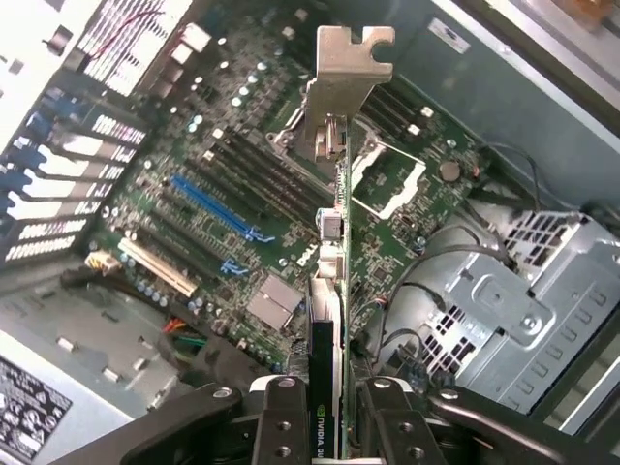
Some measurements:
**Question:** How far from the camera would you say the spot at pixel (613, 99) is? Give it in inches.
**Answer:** I'd estimate 9.0 inches.

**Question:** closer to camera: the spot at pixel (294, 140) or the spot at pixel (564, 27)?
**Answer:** The spot at pixel (564, 27) is closer.

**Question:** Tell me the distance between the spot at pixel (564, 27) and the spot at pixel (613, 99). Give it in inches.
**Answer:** I'd say 2.1 inches.

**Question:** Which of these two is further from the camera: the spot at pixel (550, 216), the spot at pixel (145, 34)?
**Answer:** I'd go with the spot at pixel (550, 216).

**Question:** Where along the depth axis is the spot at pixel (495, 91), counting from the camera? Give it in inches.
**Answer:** 11.1 inches or so.

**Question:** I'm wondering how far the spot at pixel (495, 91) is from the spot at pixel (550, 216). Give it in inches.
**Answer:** Somewhere around 5.5 inches.

